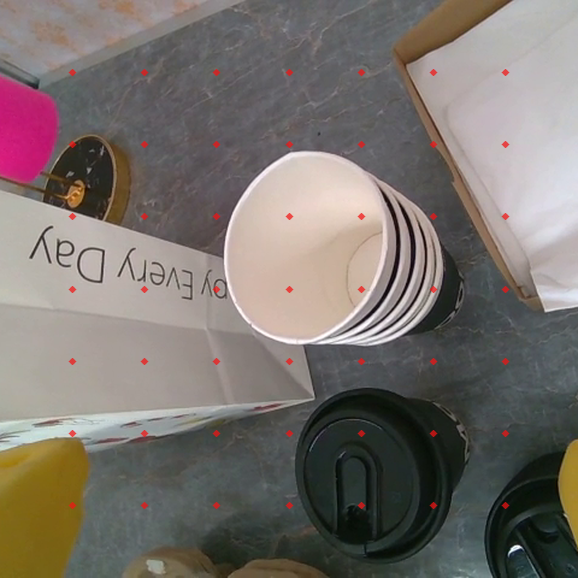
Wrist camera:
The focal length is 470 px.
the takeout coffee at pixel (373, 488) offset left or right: right 25 mm
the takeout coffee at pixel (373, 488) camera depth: 235 mm
